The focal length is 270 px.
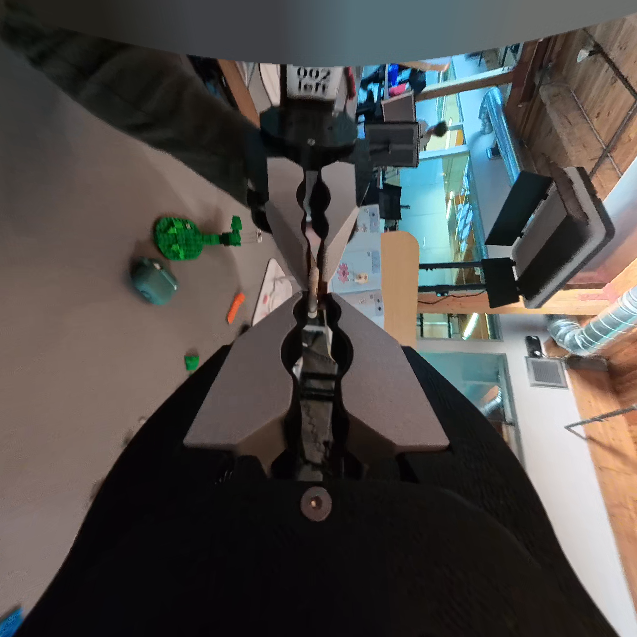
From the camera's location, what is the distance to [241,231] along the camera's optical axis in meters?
0.586

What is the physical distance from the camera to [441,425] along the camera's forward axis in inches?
2.70

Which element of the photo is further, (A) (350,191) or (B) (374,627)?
(A) (350,191)

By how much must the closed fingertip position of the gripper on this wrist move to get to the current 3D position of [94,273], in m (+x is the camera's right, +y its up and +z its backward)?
(-0.258, 0.039, -0.156)

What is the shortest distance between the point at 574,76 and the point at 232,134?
641.8cm

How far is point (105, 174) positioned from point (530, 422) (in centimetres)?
440.7

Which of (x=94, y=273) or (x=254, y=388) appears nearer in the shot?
(x=254, y=388)

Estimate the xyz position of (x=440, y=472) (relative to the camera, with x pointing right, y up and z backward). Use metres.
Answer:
(0.027, -0.034, -0.058)

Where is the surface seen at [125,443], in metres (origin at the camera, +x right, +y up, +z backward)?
(-0.250, -0.163, -0.347)

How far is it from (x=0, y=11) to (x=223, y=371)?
0.364 meters

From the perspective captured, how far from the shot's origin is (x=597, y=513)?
2787 mm

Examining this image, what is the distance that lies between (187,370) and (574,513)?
4.270 meters

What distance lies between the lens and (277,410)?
0.072m

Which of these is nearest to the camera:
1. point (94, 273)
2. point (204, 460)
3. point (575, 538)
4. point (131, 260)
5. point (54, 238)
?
point (204, 460)

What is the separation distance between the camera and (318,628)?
37 mm

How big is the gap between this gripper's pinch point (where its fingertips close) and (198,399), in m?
0.092

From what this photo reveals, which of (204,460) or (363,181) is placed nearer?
(204,460)

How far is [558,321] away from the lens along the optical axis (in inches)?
114.51

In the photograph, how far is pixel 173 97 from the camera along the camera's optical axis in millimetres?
250

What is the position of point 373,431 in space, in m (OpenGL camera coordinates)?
(0.014, -0.028, -0.067)

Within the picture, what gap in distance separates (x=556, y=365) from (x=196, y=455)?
4679 millimetres

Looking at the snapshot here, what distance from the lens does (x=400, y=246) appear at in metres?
0.618

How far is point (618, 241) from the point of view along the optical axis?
2142 millimetres

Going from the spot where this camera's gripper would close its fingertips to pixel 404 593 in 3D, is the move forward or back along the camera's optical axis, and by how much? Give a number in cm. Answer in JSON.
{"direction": "back", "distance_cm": 11.3}

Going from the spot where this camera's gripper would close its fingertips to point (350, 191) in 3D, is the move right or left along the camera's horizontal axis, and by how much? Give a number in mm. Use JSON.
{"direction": "right", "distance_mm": 22}

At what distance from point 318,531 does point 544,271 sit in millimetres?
794

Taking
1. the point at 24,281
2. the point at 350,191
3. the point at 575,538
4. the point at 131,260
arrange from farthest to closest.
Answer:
the point at 575,538
the point at 131,260
the point at 24,281
the point at 350,191
